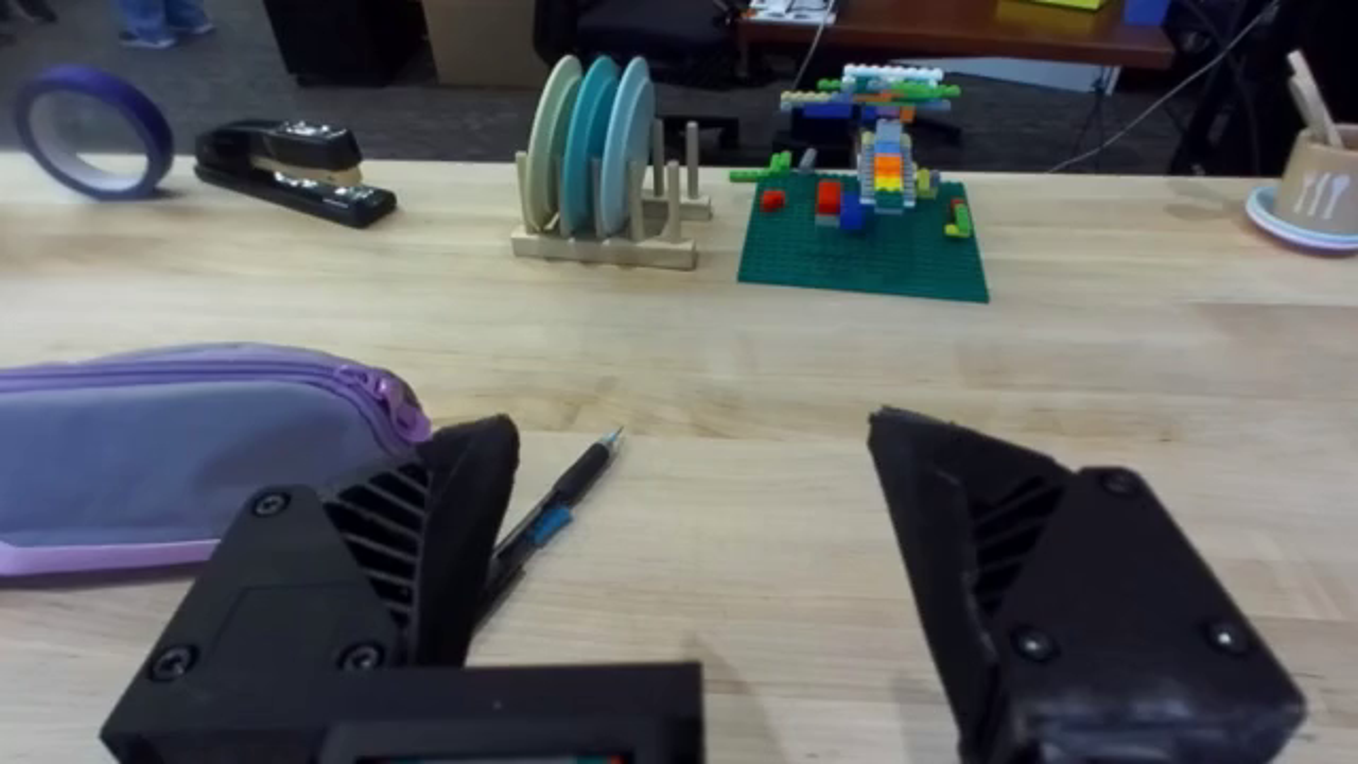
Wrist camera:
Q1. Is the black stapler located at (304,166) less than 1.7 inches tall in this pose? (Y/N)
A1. N.

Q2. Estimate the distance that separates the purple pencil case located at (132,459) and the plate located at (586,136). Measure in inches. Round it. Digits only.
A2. 11

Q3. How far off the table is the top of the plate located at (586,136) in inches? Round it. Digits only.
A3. 5

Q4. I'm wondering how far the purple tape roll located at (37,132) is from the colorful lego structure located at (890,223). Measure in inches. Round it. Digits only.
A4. 25

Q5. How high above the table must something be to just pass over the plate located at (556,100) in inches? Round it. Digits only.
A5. 5

